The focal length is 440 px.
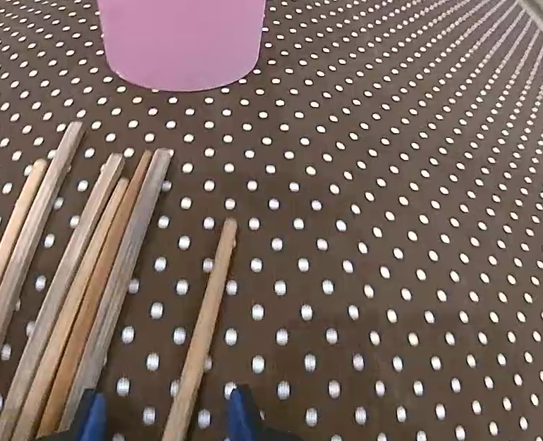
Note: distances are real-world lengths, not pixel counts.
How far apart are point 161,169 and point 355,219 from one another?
0.078m

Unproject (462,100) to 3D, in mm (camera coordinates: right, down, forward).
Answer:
(119, -75, 243)

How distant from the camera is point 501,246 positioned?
18.5 cm

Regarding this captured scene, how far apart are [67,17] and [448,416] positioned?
0.284m

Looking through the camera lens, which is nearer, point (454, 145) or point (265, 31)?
point (454, 145)

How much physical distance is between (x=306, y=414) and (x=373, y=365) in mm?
30

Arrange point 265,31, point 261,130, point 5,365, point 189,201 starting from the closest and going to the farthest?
point 5,365
point 189,201
point 261,130
point 265,31

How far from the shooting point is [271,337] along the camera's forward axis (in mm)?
138

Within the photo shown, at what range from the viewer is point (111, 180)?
0.158 meters

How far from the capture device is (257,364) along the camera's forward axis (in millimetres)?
133

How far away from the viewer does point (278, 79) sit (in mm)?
216

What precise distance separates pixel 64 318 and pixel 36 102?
0.387ft

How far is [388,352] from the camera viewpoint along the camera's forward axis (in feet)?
0.471

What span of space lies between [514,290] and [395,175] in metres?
0.074

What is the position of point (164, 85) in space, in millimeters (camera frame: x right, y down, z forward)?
(-47, -65, 195)

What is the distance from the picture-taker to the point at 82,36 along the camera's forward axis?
8.56 inches

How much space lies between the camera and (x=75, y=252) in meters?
0.138

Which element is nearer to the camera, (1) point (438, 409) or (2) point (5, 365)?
(2) point (5, 365)

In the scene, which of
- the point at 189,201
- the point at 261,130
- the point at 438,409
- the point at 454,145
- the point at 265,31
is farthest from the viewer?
the point at 265,31

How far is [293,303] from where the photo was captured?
0.147 metres

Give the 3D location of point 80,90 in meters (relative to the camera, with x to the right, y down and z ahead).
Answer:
(-0.089, -0.066, 0.191)

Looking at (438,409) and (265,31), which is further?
(265,31)
